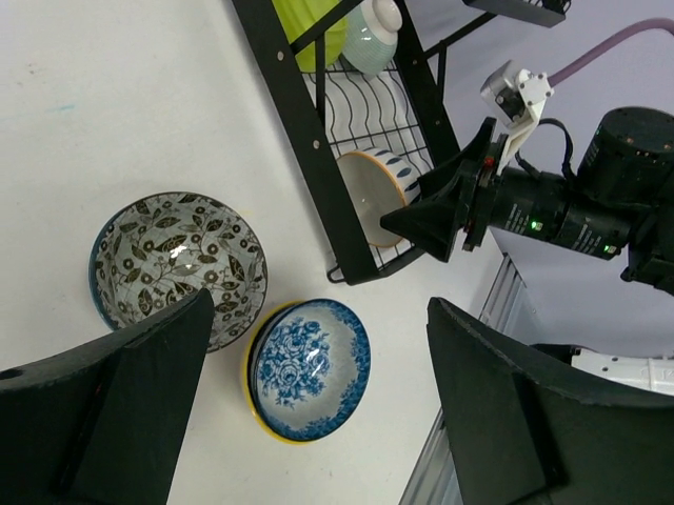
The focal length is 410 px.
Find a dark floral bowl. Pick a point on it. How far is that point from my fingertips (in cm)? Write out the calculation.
Where the fingertips would meet: at (319, 304), depth ≈ 14.9 cm
Dark floral bowl: at (170, 246), depth ≈ 32.4 cm
Forward = object depth - fingertip depth = 32.4 - 14.9 = 17.5 cm
Right of the fingertips ≈ -12.5 cm
Down from the fingertips ≈ -2.4 cm
Distance = sqrt(forward^2 + right^2 + down^2) = sqrt(17.5^2 + (-12.5)^2 + (-2.4)^2) = 21.6 cm
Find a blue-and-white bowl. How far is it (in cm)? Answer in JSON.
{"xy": [308, 383], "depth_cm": 39.2}
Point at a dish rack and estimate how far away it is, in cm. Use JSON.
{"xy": [338, 110], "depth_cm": 51.4}
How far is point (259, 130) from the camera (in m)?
0.446
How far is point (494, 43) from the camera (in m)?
0.614
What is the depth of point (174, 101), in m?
0.383
